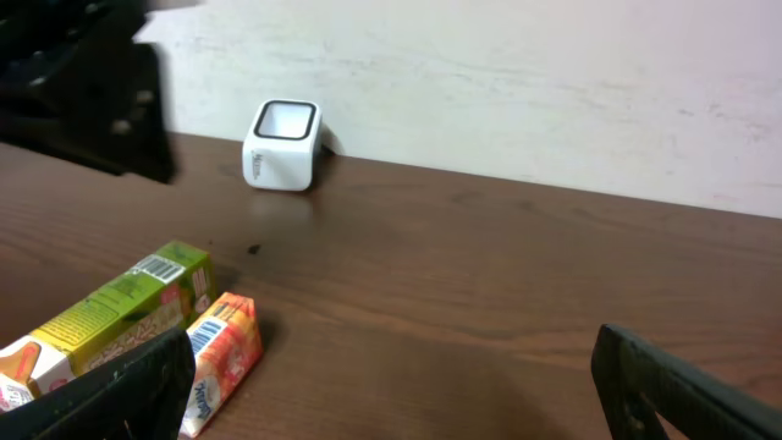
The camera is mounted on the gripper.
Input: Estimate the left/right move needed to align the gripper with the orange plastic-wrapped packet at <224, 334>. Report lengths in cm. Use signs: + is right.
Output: -10.1
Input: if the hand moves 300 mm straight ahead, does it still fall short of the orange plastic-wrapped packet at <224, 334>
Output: No
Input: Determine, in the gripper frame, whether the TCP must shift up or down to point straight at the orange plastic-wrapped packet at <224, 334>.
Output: down
